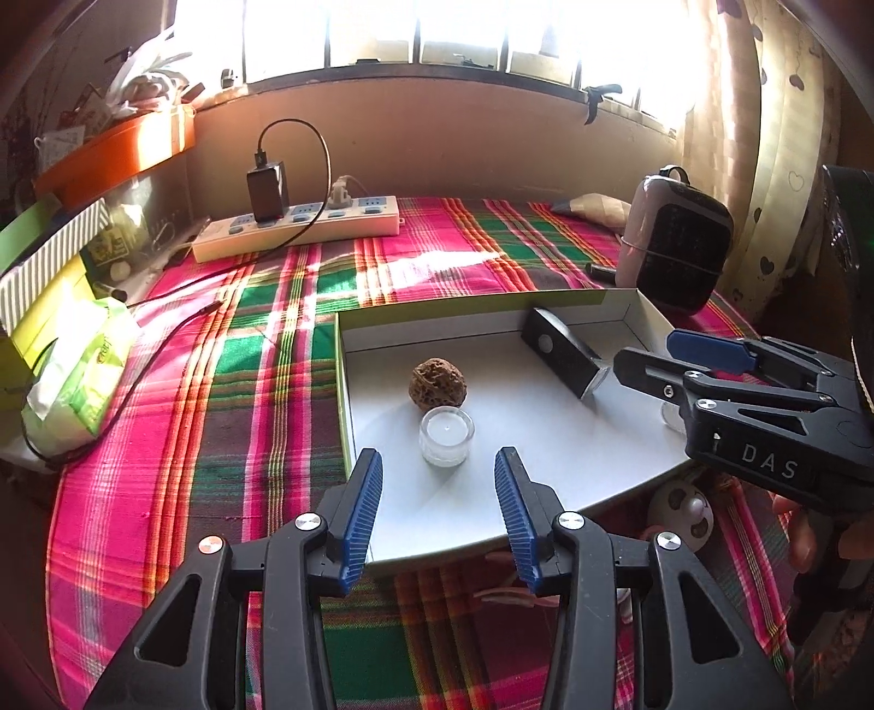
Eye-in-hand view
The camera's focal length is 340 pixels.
Given the white power strip and the plaid cloth, return the one closer to the camera. -> the plaid cloth
How much jaw opening does the small jar seen at column 447, row 427 require? -> 2.5 cm
Tell me the distance from the camera to the box seen at column 608, row 444. -> 18.1 cm
I'd like to know the distance between the white power strip seen at column 371, row 215 and the plaid cloth seen at column 225, row 442. -> 27.6 cm
